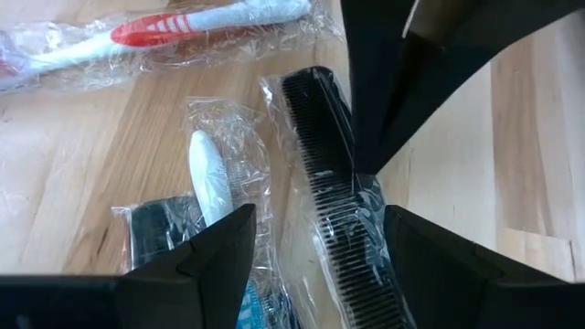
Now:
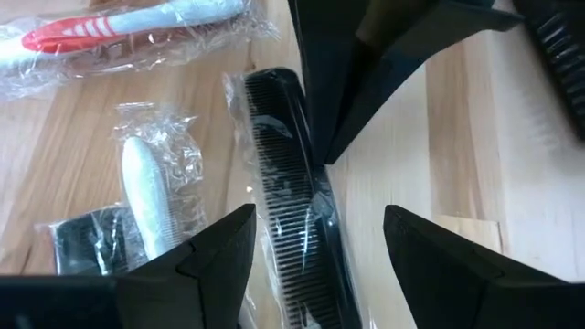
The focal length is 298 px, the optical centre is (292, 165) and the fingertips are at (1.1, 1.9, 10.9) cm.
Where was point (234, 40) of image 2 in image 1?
[301, 40]
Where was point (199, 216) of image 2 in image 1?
[266, 212]
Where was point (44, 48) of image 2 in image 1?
[130, 42]
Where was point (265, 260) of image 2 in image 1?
[320, 261]
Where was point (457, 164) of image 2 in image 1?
[524, 175]
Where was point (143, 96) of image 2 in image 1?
[213, 90]
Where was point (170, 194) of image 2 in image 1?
[234, 187]
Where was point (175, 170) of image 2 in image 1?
[239, 164]
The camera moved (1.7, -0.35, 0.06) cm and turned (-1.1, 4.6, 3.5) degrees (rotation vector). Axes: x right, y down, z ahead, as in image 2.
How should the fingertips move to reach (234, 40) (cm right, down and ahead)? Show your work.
In image 1: (301, 40)
Lens distortion: small
Corrected for the turn = (301, 40) rotated by (1.1, -4.6, -3.5) degrees = (269, 33)
Disparity in x = 269 − 234 = 35 px
Pixels from centre = 269 − 292 = -23 px
Depth = (focal length × move right − pixels from centre × move ahead) / disparity = (298 × 1.7 − (-23) × 0.06) / 35 = (506.6 − (-1.38)) / 35 = 507.98 / 35 = 14.5 cm
Right of the camera = (x − centre x) × depth / focal length = (234 − 292) × 14.5 / 298 = -2.8 cm
Down from the camera = (y − centre y) × depth / focal length = (40 − 165) × 14.5 / 298 = -6.1 cm
From the fingertips = (right, down, depth) − fingertips = (-2.8, -6.1, 14.5) − (1.1, 1.9, 10.9) = (-3.9, -8.0, 3.6) cm
Between the fingers? no
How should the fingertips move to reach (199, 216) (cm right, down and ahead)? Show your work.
In image 1: (266, 212)
Lens distortion: small
Corrected for the turn = (266, 212) rotated by (1.1, -4.6, -3.5) degrees = (245, 209)
Disparity in x = 245 − 199 = 46 px
Pixels from centre = 245 − 292 = -47 px
Depth = (focal length × move right − pixels from centre × move ahead) / disparity = (298 × 1.7 − (-47) × 0.06) / 46 = (506.6 − (-2.82)) / 46 = 509.42 / 46 = 11.1 cm
Right of the camera = (x − centre x) × depth / focal length = (199 − 292) × 11.1 / 298 = -3.5 cm
Down from the camera = (y − centre y) × depth / focal length = (216 − 165) × 11.1 / 298 = 1.9 cm
From the fingertips = (right, down, depth) − fingertips = (-3.5, 1.9, 11.1) − (1.1, 1.9, 10.9) = (-4.6, 0.0, 0.2) cm
Between the fingers? maybe
